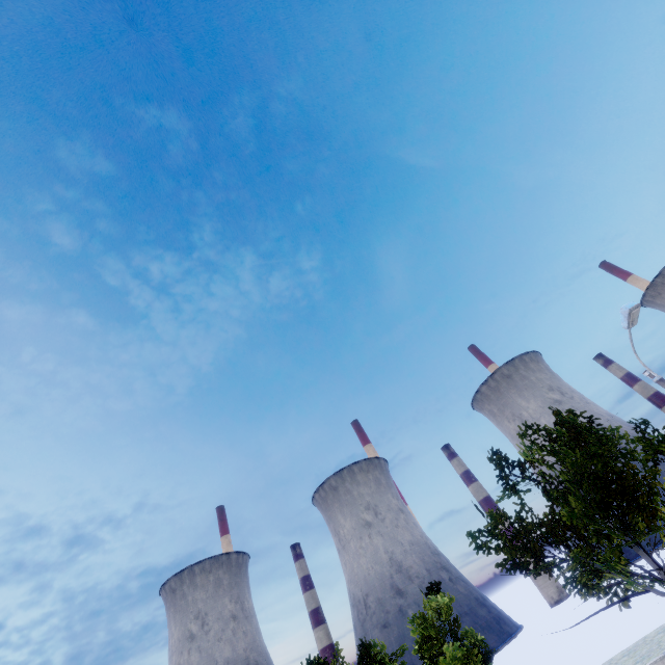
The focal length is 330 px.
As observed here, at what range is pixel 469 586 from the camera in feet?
237

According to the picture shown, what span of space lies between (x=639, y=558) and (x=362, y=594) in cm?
5268

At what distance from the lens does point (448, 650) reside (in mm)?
13289

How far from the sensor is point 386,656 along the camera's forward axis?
14.8 metres

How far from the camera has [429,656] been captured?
520 inches

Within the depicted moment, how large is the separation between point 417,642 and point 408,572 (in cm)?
7045

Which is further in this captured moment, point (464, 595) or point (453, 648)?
point (464, 595)

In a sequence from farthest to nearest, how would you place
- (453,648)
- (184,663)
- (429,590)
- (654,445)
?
(184,663), (429,590), (453,648), (654,445)

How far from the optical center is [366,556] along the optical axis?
76.8 m

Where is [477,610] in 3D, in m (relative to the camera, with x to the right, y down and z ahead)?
(28.77, 55.17, 66.00)

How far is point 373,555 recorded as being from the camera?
250ft

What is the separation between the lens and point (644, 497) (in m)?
9.88

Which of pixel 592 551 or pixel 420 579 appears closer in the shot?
pixel 592 551

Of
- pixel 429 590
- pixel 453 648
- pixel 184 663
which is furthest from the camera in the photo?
pixel 184 663

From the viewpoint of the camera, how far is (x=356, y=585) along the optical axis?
75.2 meters

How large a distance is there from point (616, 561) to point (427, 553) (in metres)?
77.9

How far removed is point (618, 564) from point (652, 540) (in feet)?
232

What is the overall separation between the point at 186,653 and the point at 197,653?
3060 mm

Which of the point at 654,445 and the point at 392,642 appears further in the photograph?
the point at 392,642

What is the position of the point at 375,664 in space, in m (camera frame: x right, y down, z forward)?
(2.01, 15.49, 15.52)

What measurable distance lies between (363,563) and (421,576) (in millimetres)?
13133

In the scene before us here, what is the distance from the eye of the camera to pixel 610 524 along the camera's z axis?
43.4 ft

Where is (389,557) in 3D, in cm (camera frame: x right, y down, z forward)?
(1272, 5053, 7469)
